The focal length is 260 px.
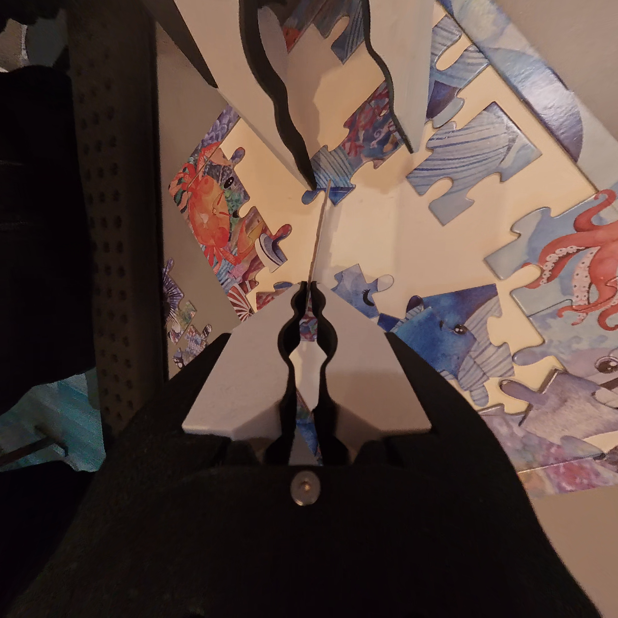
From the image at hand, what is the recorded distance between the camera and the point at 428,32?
9.0 cm

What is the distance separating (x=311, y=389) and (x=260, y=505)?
0.140m

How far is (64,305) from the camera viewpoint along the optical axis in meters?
0.245

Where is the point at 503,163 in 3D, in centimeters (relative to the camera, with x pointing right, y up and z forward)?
(9.2, 6.9, 12.3)

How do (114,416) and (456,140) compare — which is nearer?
(456,140)

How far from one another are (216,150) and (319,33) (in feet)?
0.324

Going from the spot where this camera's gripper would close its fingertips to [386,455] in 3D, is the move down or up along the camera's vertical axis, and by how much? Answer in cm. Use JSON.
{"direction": "down", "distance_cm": 4.8}

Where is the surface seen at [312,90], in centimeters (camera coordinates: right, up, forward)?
(0.2, 13.4, 15.9)

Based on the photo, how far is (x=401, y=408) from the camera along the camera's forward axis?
6.9 centimetres

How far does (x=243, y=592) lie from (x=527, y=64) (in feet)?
0.655

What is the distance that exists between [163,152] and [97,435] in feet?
8.029

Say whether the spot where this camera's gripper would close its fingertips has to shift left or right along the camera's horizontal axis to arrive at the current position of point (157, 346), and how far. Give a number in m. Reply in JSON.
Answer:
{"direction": "left", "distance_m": 0.143}

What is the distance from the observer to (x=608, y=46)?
0.342 ft

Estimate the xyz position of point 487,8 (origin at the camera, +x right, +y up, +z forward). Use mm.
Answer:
(82, 138, 119)

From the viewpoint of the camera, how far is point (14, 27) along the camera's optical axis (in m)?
1.125

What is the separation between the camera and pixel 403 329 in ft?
0.495

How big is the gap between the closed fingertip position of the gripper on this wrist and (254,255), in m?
0.063

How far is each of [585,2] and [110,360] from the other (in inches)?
15.39

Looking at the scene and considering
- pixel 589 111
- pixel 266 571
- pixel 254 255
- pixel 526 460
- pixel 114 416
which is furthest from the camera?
pixel 114 416

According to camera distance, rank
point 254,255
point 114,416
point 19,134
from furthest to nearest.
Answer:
point 114,416
point 19,134
point 254,255

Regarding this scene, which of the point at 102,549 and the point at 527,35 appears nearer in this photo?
the point at 102,549

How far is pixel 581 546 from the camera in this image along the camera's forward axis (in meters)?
0.127

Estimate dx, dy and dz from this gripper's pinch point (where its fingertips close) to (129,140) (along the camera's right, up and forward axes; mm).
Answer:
(-147, 123, 59)

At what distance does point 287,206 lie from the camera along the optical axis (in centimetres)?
17.6

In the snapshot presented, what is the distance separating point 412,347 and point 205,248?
0.572 feet

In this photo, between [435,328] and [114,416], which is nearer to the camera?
[435,328]

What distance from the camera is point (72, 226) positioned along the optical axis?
240mm
